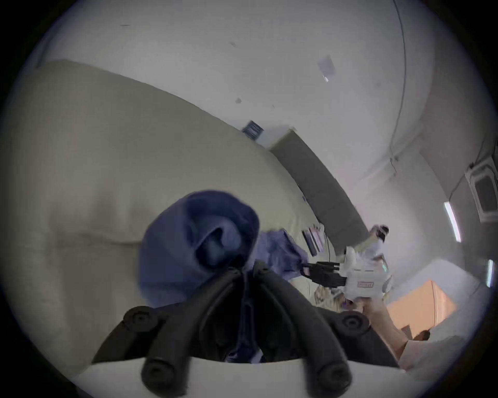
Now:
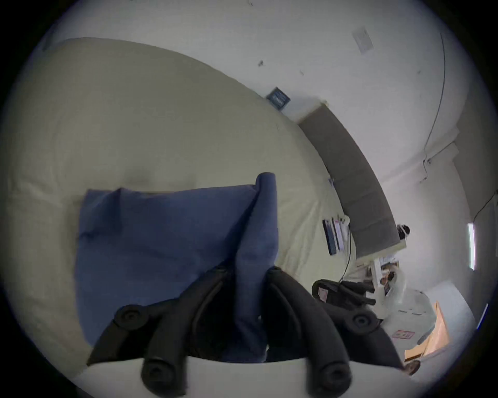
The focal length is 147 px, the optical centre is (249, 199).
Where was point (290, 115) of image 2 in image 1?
[263, 143]
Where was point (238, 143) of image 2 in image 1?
[233, 184]
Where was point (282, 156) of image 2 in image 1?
[263, 186]
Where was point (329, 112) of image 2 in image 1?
[297, 137]
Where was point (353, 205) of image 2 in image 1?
[325, 214]
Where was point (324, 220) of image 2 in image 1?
[303, 230]
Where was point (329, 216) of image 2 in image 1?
[306, 227]
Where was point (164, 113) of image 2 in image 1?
[182, 167]
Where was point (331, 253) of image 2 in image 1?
[313, 255]
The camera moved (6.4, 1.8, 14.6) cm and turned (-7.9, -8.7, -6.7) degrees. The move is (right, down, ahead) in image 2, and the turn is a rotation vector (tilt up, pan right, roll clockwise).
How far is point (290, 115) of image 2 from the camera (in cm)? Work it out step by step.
In image 1: (263, 143)
Lens distortion: too large to triangulate
Depth by eye ~ 110.3 cm
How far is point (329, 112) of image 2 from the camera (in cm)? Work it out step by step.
In image 1: (297, 137)
Lens distortion: too large to triangulate
Depth by eye ~ 89.1 cm
